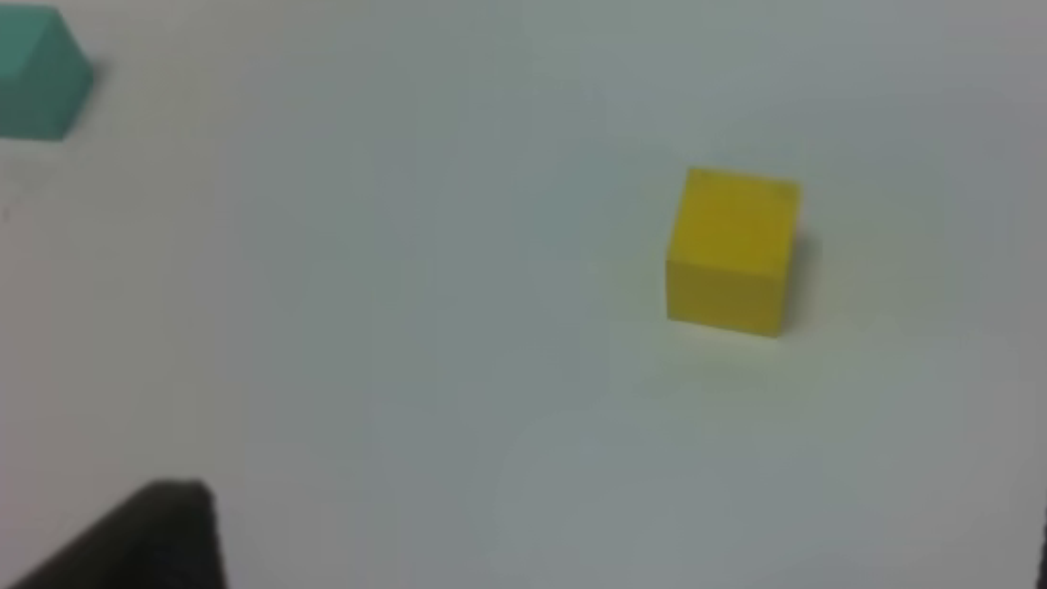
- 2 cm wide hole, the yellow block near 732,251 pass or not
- No.
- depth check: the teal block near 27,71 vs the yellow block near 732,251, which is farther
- The teal block.
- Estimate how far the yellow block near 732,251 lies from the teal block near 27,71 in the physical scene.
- 28.9 cm.
